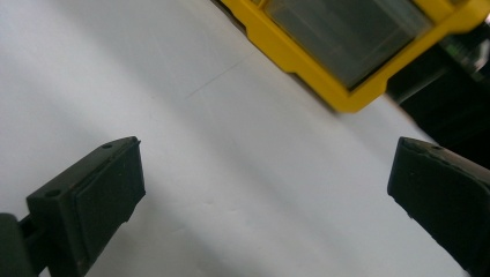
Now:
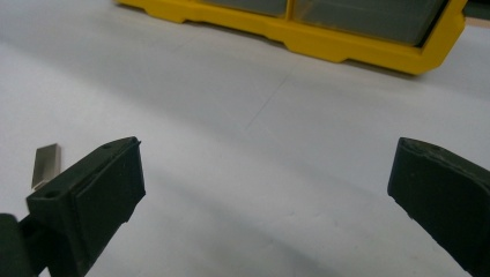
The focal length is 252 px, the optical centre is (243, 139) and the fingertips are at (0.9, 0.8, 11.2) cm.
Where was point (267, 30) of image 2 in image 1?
[236, 6]
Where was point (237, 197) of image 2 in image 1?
[158, 169]
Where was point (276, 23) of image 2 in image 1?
[248, 5]
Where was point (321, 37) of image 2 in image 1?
[282, 42]
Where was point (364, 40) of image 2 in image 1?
[314, 64]
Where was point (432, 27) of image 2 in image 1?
[364, 80]
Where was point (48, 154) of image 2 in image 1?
out of view
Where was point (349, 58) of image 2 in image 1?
[296, 73]
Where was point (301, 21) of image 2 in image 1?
[270, 16]
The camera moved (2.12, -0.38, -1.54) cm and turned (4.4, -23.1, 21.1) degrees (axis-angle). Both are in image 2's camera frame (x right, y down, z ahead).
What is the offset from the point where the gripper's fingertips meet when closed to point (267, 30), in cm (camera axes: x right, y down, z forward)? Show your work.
Match in image 1: (236, 6)
Lens distortion: small
With the camera's turn undone = (236, 6) rotated by (-4.4, 23.1, -21.1) degrees = (292, 18)
Parallax in x = 292 - 267 = 25 px
Pixels from centre = 292 - 243 = 49 px
Depth = (focal length * move right - pixels from centre * move ahead) / parallax = (252 * 2.12 - 49 * (-1.54)) / 25 = (534.24 - (-75.46)) / 25 = 609.7 / 25 = 24.4 cm
Right of the camera = (x - centre x) * depth / focal length = (267 - 243) * 24.4 / 252 = 2.3 cm
Down from the camera = (y - centre y) * depth / focal length = (30 - 139) * 24.4 / 252 = -10.6 cm
Offset = (right, down, depth) - fingertips = (2.3, -10.6, 24.4) - (0.9, 0.8, 11.2) = (1.4, -11.4, 13.2) cm
Between the fingers? no
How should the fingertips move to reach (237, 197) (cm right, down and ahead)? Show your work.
Match in image 1: (158, 169)
Lens distortion: small
With the camera's turn undone = (158, 169) rotated by (-4.4, 23.1, -21.1) degrees = (279, 197)
Parallax in x = 279 - 237 = 42 px
Pixels from centre = 279 - 243 = 36 px
Depth = (focal length * move right - pixels from centre * move ahead) / parallax = (252 * 2.12 - 36 * (-1.54)) / 42 = (534.24 - (-55.44)) / 42 = 589.68 / 42 = 14.0 cm
Right of the camera = (x - centre x) * depth / focal length = (237 - 243) * 14.0 / 252 = -0.3 cm
Down from the camera = (y - centre y) * depth / focal length = (197 - 139) * 14.0 / 252 = 3.2 cm
Offset = (right, down, depth) - fingertips = (-0.3, 3.2, 14.0) - (0.9, 0.8, 11.2) = (-1.2, 2.4, 2.8) cm
Between the fingers? no
